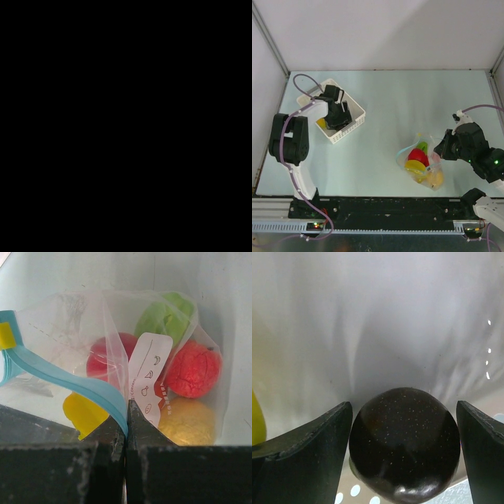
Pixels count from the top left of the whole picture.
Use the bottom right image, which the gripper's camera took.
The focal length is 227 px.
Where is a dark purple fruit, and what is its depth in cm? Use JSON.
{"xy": [404, 446], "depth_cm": 11.9}
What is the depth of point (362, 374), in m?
0.14
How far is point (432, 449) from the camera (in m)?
0.12
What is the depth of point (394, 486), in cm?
11.2
